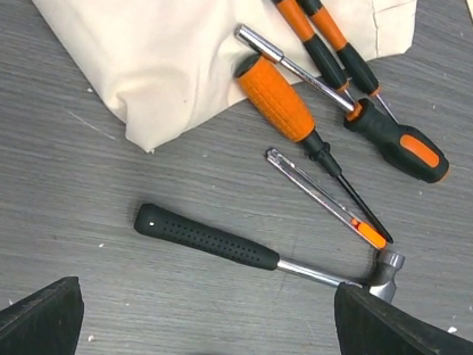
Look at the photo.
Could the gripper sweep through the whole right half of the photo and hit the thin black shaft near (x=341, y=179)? yes
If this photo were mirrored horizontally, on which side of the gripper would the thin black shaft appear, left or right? left
